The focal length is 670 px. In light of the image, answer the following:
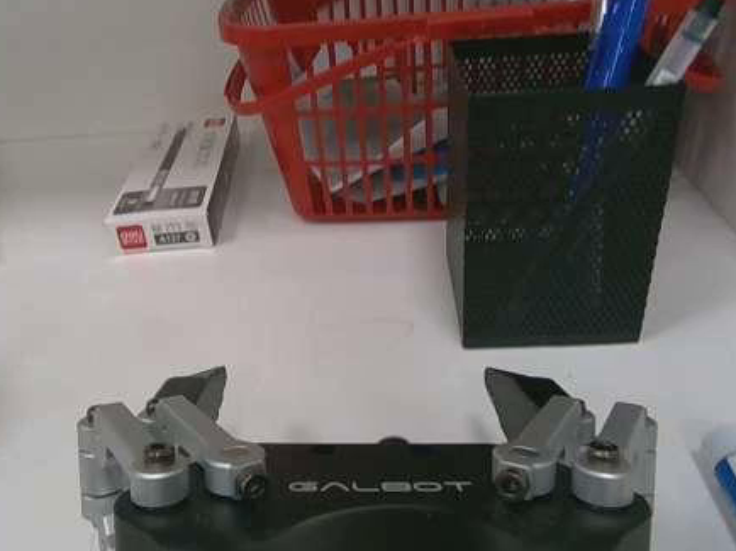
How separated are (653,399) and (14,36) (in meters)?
0.483

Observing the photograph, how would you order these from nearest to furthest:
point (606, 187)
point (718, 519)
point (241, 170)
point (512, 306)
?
point (718, 519)
point (606, 187)
point (512, 306)
point (241, 170)

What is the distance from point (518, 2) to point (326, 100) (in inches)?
7.86

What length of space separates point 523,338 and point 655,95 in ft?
0.352

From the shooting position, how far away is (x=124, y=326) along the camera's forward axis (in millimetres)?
307

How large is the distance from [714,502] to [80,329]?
264 mm

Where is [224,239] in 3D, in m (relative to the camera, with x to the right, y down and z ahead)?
(-0.080, -0.020, 0.368)

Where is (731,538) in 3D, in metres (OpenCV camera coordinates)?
(0.107, 0.077, 0.207)

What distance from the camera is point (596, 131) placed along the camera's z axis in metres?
0.227

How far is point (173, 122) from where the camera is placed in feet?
1.517

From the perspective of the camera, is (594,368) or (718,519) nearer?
(718,519)

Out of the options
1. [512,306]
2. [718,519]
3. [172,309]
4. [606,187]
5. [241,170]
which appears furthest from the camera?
[241,170]

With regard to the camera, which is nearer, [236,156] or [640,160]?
[640,160]

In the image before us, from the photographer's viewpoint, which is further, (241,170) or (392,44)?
(241,170)

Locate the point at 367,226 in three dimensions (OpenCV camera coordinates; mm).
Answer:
(-1, -28, 370)

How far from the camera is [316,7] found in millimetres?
442

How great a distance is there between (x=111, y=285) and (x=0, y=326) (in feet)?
0.180

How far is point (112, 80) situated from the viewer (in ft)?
1.603

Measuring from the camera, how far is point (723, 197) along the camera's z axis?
35.2cm

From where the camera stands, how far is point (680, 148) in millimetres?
396

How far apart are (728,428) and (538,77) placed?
0.498ft

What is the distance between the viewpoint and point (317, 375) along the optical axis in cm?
27.4

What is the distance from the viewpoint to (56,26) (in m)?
0.465
